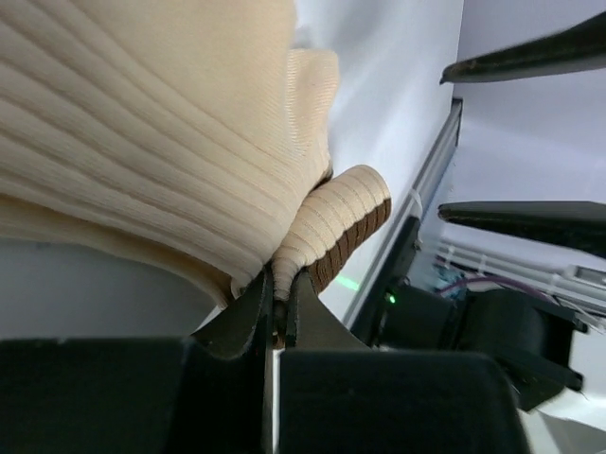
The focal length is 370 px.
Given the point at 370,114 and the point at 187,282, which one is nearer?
the point at 187,282

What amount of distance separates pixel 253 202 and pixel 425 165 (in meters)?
0.34

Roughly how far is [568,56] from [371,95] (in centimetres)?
12.6

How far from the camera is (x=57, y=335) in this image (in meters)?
0.09

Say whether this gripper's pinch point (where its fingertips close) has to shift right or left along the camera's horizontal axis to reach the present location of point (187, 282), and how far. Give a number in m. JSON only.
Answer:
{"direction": "left", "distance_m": 0.033}

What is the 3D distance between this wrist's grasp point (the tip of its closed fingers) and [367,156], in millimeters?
122

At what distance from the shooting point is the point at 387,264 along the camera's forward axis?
346 mm

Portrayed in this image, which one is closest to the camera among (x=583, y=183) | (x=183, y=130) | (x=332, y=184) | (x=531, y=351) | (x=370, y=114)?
(x=183, y=130)

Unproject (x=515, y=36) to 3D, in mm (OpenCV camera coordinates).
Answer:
(227, -205, 388)

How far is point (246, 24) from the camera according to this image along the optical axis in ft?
0.31

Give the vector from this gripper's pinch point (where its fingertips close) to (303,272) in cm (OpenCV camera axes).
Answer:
(0.7, -0.2, -1.6)

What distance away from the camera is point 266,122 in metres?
0.11

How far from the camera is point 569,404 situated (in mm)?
257

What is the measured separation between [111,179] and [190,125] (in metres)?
0.02

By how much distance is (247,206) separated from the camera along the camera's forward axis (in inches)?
4.35

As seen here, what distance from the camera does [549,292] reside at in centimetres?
60.8

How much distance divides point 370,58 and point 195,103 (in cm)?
14.2

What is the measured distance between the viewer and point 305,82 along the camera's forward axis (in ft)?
0.41

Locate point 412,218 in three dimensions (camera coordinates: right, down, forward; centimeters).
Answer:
(11.5, -1.2, 38.6)

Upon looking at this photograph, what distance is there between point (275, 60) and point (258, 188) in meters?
0.04

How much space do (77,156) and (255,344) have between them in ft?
0.17

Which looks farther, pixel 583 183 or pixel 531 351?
pixel 583 183

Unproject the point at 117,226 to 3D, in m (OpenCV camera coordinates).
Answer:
(-0.042, -0.001, 0.084)

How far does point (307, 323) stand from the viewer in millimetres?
87

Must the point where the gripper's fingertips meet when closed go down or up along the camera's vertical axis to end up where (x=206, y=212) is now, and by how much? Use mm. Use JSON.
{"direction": "up", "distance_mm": 22}

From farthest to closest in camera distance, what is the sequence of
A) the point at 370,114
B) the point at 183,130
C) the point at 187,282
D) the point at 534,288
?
1. the point at 534,288
2. the point at 370,114
3. the point at 187,282
4. the point at 183,130

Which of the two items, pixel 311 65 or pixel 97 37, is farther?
pixel 311 65
